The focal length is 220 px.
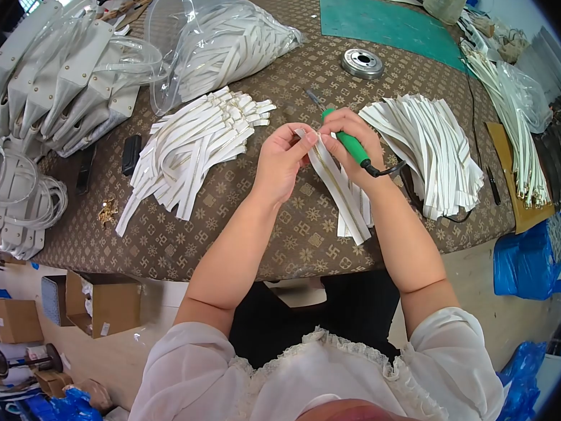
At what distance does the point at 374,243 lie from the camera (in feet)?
1.201

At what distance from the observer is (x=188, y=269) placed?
1.249ft

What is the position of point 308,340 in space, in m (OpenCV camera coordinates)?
(0.043, 0.187, 0.276)

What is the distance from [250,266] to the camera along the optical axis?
0.323 m

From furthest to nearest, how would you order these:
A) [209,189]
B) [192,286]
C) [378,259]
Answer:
[209,189], [378,259], [192,286]

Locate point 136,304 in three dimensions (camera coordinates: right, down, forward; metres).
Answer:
(-0.919, 0.615, 1.103)

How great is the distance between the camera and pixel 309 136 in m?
0.278

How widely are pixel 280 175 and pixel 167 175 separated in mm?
267

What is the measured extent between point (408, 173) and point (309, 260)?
26.1 cm

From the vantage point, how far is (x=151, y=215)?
16.25 inches

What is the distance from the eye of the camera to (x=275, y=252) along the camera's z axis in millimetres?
376

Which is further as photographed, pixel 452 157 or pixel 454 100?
pixel 454 100

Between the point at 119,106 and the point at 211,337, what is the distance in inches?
24.61

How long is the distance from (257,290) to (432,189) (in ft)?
1.657

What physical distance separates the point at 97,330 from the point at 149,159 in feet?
3.449

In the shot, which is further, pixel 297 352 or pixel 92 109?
pixel 92 109

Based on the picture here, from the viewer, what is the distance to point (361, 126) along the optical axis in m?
0.261

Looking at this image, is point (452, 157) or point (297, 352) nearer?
point (297, 352)

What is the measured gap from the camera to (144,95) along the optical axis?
19.85 inches

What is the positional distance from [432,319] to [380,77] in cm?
54.6

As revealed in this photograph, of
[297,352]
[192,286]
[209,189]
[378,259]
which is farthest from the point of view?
[209,189]

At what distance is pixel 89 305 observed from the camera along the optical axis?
877mm

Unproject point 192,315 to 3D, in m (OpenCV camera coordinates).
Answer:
(-0.130, 0.159, 0.287)
